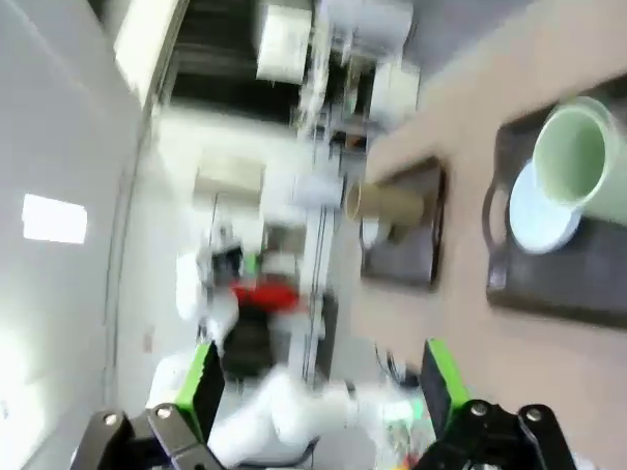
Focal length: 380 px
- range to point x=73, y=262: 2.41 metres
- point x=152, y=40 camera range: 3.34 metres
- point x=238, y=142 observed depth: 4.15 metres
